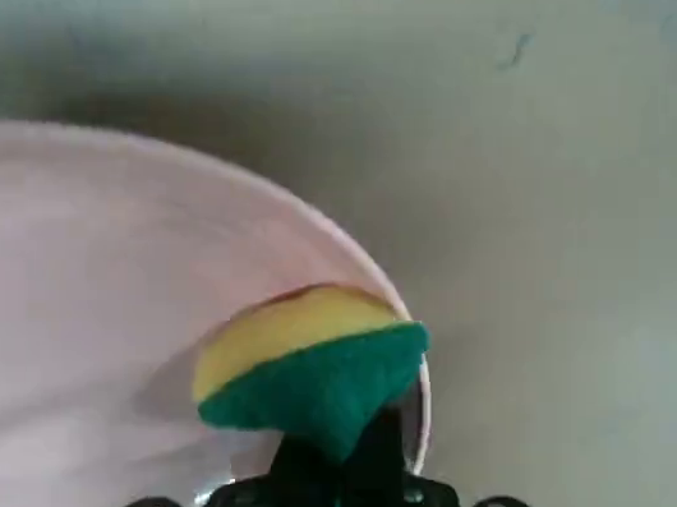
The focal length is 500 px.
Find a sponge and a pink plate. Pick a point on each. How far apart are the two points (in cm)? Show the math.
Sponge: pixel (308, 370), depth: about 13.4 cm
Pink plate: pixel (91, 293), depth: about 13.2 cm
Offset across the image: about 6.2 cm
Depth offset = 13.4 - 13.2 = 0.2 cm
Distance = sqrt(offset across the image^2 + depth offset^2) = sqrt(6.2^2 + 0.2^2) = 6.2 cm
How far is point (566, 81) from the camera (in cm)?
15.9
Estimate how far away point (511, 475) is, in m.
0.229
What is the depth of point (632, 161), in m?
0.181
